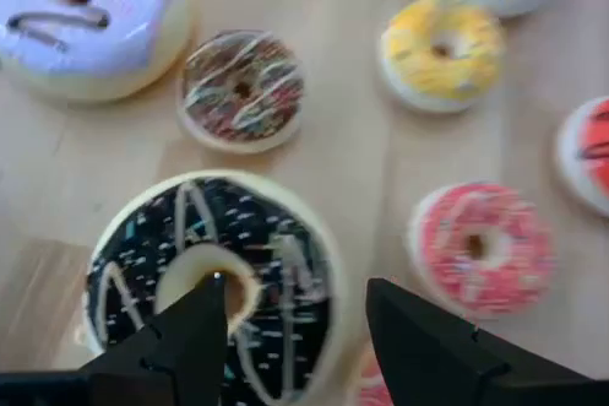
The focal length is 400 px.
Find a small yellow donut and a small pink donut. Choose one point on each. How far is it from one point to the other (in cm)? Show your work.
Small yellow donut: at (441, 41), depth: about 15.8 cm
Small pink donut: at (479, 247), depth: about 14.1 cm
Gap in the image plane: about 8.2 cm
Depth gap = 15.8 - 14.1 = 1.7 cm
Distance = sqrt(gap in the image plane^2 + depth gap^2) = sqrt(8.2^2 + 1.7^2) = 8.4 cm
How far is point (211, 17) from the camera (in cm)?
17.1
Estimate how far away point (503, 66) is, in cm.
17.2
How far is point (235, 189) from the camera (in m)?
0.118
